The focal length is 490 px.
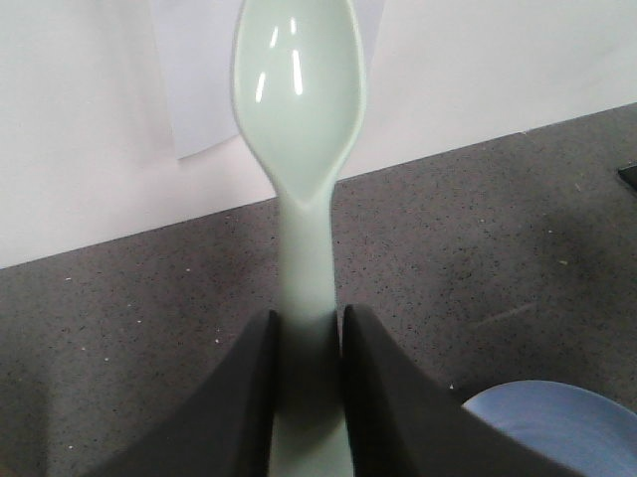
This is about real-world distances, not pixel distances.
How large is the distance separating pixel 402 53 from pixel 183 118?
21.7 cm

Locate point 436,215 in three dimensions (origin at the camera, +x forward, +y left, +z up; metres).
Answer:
(0.543, -0.141, 0.000)

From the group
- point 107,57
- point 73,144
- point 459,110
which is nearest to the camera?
point 107,57

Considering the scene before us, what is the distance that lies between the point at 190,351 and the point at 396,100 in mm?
321

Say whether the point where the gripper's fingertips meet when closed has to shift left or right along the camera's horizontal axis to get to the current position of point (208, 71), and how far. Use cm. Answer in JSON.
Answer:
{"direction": "left", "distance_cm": 7.9}

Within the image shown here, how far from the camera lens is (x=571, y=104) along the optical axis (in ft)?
2.068

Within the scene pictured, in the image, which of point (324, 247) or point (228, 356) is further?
point (324, 247)

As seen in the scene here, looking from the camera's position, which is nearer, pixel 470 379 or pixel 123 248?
pixel 470 379

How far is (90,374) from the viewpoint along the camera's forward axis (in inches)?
16.47

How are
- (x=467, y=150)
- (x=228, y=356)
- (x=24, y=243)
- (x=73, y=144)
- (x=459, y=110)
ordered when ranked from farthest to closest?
1. (x=467, y=150)
2. (x=459, y=110)
3. (x=24, y=243)
4. (x=73, y=144)
5. (x=228, y=356)

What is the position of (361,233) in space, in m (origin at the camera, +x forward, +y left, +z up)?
(0.525, -0.057, -0.019)

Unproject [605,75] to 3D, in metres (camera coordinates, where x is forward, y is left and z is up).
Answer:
(0.612, -0.368, 0.174)

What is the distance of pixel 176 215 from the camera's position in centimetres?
51.6

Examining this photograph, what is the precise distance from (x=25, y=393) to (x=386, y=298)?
32.4cm

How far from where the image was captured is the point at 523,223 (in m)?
0.538

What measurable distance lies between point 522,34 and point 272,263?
350 millimetres

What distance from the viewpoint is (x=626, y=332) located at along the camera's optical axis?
1.489 ft

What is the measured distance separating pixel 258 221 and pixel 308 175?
41.3cm

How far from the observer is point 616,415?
1.244ft

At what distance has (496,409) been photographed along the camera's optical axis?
38.5cm

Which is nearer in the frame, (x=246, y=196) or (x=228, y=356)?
(x=228, y=356)

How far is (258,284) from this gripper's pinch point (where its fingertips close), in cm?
36.5

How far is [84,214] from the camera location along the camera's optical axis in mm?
471

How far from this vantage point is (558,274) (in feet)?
1.624

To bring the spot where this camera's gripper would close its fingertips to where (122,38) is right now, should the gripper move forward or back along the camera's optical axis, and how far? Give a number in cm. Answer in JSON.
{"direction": "forward", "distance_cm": 23.9}

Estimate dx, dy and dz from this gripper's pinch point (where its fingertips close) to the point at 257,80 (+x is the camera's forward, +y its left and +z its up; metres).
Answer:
(0.010, 0.014, 0.066)

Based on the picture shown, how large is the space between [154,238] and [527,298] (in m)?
0.377
